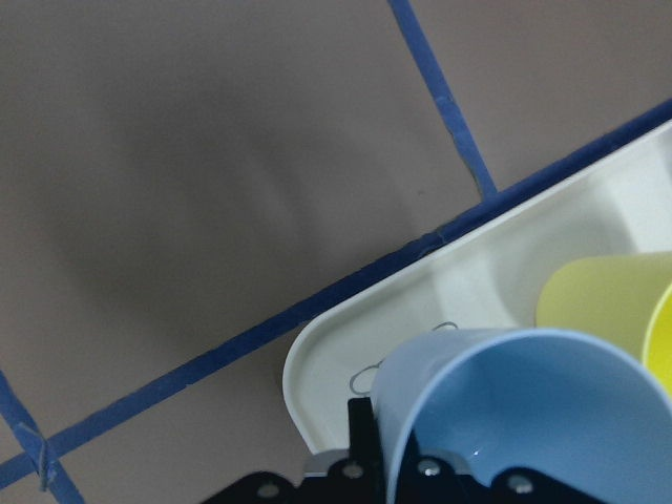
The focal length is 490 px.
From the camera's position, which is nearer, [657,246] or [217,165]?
[217,165]

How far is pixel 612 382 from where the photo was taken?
0.511ft

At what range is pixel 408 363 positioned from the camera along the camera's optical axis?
0.168 metres

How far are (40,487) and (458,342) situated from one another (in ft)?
0.651

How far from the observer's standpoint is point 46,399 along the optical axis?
217 millimetres

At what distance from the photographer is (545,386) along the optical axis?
0.574 feet

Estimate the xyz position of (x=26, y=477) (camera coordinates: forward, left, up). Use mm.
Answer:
(217, 142, -100)

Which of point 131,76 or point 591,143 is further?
point 591,143

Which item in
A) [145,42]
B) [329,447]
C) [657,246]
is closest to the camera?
[145,42]

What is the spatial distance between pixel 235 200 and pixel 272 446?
11.8 cm

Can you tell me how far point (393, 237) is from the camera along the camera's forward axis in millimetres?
236

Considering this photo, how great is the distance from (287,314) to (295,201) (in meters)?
0.053

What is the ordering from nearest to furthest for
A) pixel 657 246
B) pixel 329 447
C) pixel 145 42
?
pixel 145 42 < pixel 329 447 < pixel 657 246

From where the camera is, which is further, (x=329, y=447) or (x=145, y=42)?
(x=329, y=447)

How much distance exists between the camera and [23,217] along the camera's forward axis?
20.9 centimetres

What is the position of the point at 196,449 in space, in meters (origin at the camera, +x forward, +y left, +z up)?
(0.229, 0.069, -0.092)

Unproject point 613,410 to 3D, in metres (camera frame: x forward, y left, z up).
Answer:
(0.156, -0.086, -0.050)

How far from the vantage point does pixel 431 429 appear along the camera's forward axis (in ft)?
0.654

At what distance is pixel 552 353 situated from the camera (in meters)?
0.167

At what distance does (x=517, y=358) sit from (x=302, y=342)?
0.305ft

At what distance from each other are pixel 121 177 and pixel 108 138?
0.058 feet

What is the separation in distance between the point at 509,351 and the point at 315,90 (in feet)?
0.457

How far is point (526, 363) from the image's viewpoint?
178 mm
